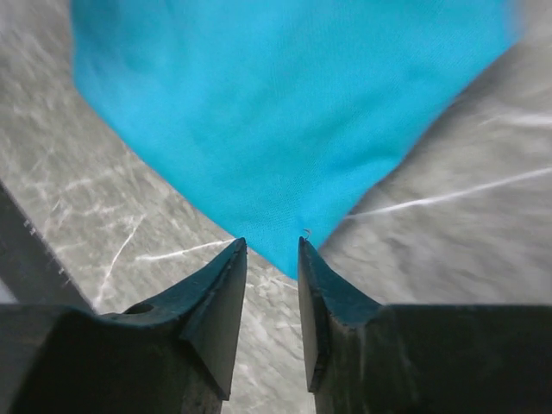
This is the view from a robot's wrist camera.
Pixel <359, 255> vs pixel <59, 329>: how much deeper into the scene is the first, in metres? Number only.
0.181
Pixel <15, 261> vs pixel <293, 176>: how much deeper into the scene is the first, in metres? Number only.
0.187
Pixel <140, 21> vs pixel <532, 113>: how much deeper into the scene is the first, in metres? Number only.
0.052
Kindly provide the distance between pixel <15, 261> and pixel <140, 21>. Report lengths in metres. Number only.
0.334
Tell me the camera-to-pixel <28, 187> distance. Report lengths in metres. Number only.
0.343
